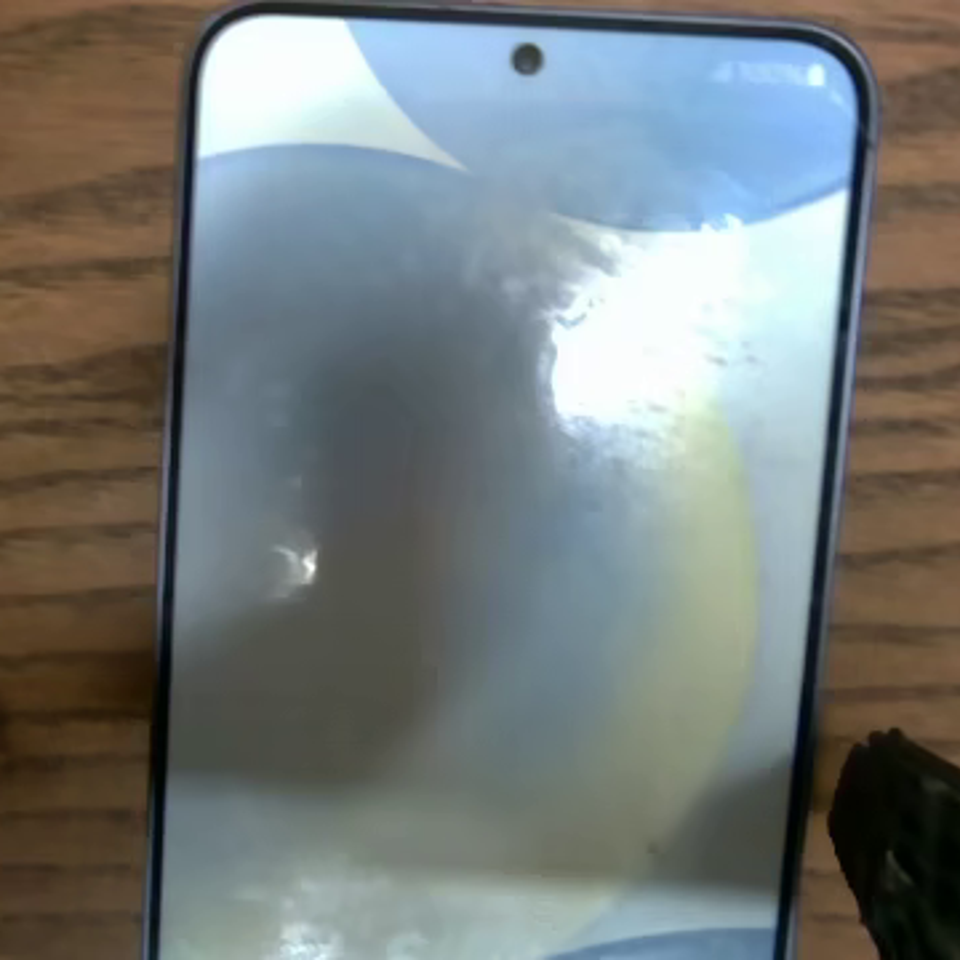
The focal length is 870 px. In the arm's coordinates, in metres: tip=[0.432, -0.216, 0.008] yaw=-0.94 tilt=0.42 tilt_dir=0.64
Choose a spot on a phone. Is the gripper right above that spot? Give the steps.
Phone: at (526, 201)
Spot straight below the gripper: (381, 750)
Gap right in the image ≈ 0.016 m
Gap up in the image ≈ 0.066 m
Image right, in the arm's axes = (cos(yaw), sin(yaw)) = (cos(-0.94), sin(-0.94)) = (0.590, -0.808)
Image up, in the arm's axes = (-sin(yaw), cos(yaw)) = (0.808, 0.590)
Move = gap right × image right + gap up × image up = 0.016 × (0.590, -0.808) + 0.066 × (0.808, 0.590) = (0.063, 0.026) m
Goal = tip + move = (0.432, -0.216) + (0.063, 0.026) = (0.495, -0.190) m
Length of the move = √(0.063² + 0.026²) = 0.068 m
Lined up (within 0.02 m)? 0.068 ≥ 0.02, so no
